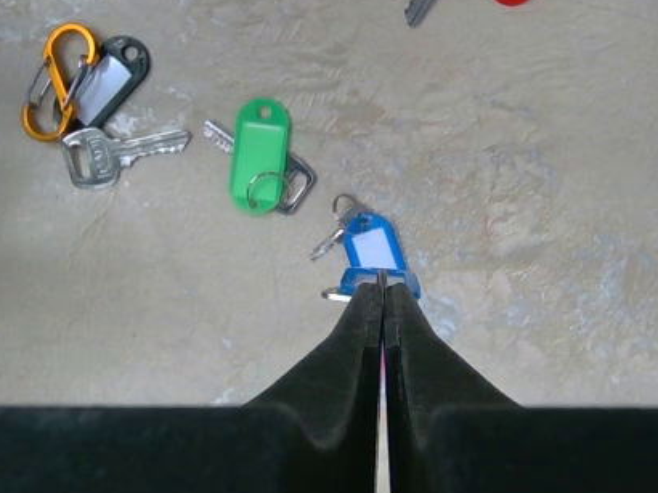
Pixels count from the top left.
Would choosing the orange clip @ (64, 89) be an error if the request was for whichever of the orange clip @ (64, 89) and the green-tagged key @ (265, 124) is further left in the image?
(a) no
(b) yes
(a) no
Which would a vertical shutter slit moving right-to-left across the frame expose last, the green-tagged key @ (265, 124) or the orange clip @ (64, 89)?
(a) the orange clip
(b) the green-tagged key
(a) the orange clip
